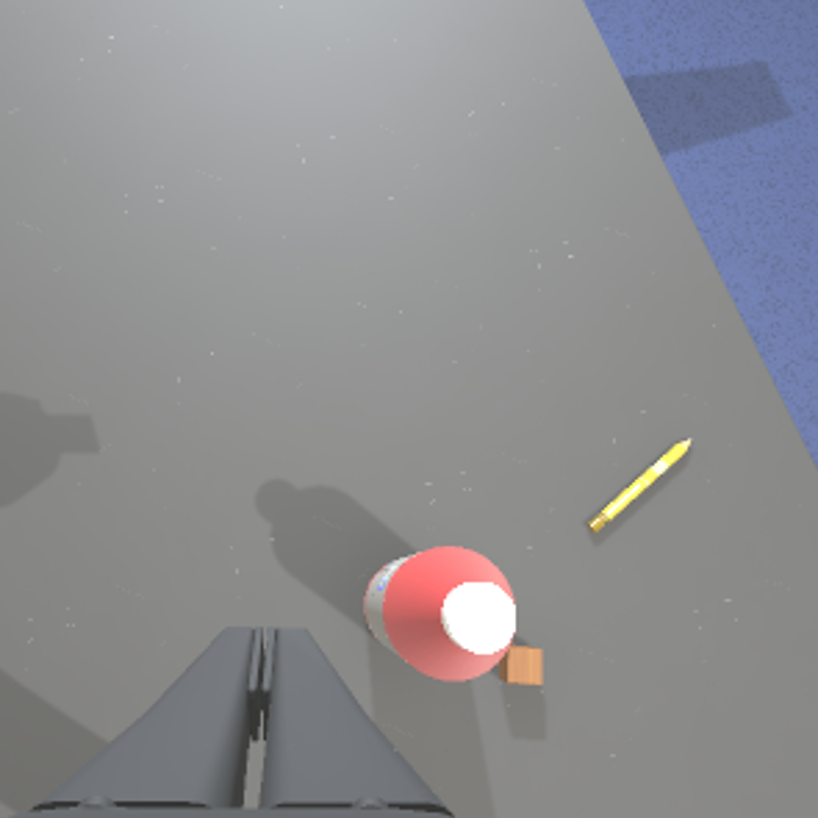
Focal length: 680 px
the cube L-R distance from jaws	right: 5.8 inches
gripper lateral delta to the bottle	right: 2.3 inches
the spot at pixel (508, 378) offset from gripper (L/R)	right: 6.3 inches
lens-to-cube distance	18.6 inches
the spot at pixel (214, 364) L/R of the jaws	left
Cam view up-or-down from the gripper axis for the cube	down
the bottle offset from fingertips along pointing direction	6.0 inches
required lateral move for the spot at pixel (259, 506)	left
